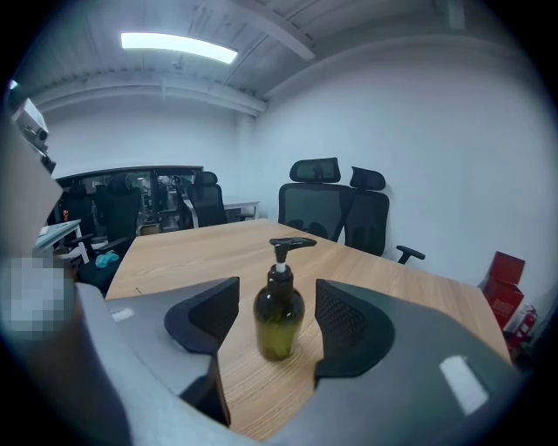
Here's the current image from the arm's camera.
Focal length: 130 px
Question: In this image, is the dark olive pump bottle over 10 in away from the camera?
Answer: No

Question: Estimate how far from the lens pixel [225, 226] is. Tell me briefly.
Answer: The photo places pixel [225, 226] at a depth of 26.8 in.

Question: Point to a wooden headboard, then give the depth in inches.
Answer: I can't find the wooden headboard in this picture.

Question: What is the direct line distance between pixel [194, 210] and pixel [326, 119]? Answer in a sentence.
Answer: The vector from pixel [194, 210] to pixel [326, 119] has a length of 59.0 in.

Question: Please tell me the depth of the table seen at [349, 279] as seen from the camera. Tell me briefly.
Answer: The table seen at [349, 279] sits 11.9 in from the camera.

